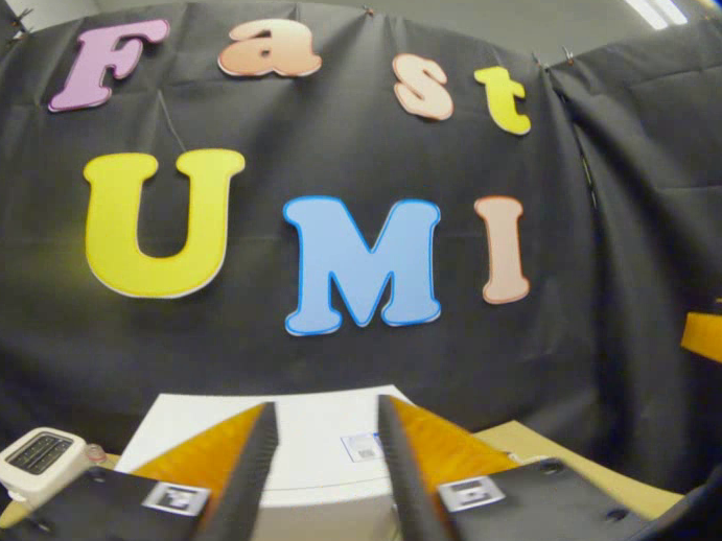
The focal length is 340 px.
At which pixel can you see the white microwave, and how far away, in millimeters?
(323, 470), 332 millimeters

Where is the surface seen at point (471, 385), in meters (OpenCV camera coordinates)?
(0.303, 0.351, 0.815)

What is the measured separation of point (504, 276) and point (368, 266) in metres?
0.40

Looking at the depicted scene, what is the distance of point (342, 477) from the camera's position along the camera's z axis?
12.55 inches

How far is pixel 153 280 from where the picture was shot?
54.8 centimetres

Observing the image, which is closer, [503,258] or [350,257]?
[350,257]

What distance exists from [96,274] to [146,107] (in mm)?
440

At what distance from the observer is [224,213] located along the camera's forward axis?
0.61m

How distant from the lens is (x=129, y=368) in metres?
0.53

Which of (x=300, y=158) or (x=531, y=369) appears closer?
(x=300, y=158)

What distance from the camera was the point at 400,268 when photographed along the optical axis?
0.75 metres

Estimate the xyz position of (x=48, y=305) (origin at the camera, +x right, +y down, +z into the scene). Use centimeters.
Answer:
(-62.9, 9.6, 45.4)

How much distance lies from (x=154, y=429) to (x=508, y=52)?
1.66m

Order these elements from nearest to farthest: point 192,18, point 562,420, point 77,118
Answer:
point 77,118 → point 192,18 → point 562,420

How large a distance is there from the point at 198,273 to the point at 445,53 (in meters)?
1.06

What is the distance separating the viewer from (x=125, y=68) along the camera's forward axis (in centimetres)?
52.6

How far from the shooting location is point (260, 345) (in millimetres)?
645

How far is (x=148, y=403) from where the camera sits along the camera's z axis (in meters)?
0.54
